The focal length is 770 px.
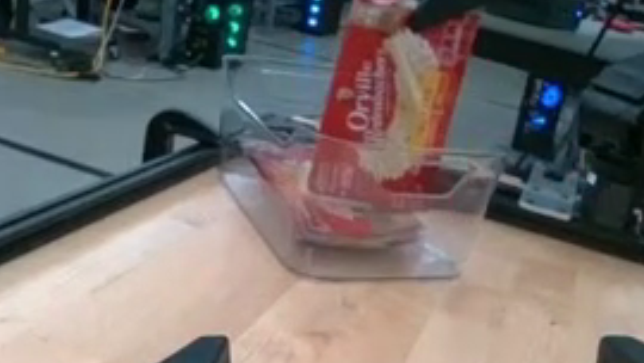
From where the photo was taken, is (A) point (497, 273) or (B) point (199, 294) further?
(A) point (497, 273)

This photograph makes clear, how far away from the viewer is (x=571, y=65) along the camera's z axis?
1.094m

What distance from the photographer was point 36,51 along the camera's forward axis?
4659 mm

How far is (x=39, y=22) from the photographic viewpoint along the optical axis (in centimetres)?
490.9

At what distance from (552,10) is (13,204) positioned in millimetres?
2091

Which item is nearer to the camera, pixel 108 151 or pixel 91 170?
pixel 91 170

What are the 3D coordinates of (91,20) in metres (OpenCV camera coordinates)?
(-1.436, -1.000, 4.927)

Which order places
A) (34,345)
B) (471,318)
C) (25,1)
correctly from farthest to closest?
(25,1) > (471,318) > (34,345)

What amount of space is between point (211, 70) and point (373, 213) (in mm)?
4829

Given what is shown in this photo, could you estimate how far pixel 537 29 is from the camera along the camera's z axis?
1.164 meters

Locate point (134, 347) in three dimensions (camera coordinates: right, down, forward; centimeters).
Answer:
(-10.4, 9.2, 42.6)

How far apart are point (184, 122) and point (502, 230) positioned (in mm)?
317

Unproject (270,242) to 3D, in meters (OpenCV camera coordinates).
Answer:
(-0.039, 0.047, 0.590)

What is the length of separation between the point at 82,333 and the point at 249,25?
498.4cm

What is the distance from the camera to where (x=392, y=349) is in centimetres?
47.2

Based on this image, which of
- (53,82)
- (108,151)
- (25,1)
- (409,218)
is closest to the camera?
(409,218)

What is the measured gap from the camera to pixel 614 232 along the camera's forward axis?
715 millimetres

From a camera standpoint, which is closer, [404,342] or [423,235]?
[404,342]

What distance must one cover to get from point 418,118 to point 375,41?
63 millimetres

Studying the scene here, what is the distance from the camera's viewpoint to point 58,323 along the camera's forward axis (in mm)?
433

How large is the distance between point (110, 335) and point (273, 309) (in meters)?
0.108

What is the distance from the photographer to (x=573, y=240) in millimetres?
716

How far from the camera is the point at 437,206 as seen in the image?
0.583 m
